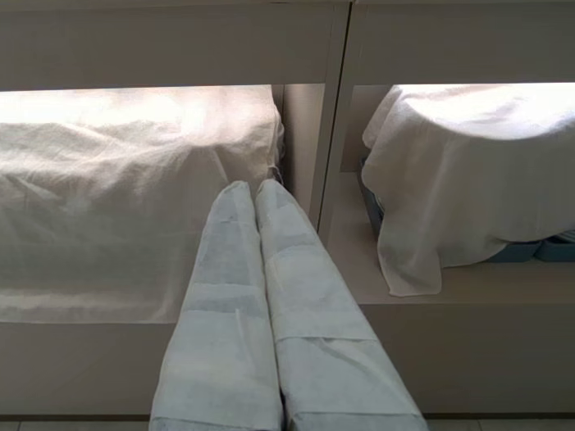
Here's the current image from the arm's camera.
Tell me the distance from the viewpoint to point (94, 301). 83.3 cm
Guess how far point (454, 12) is from the lens. 55.9 cm
Camera-to-point (463, 352) range? 100.4 cm
Ranking point (412, 5) and point (447, 126) by distance from the camera, which comes out farther? point (447, 126)
Say the depth of point (179, 214). 81.4 cm
Q: distance between point (412, 5) and point (389, 98)? 33.4 cm
Between point (94, 301) and point (454, 12), what's the distance? 64.7 cm
Is point (389, 98) less than 200 cm out from the lens? Return a boolean. true
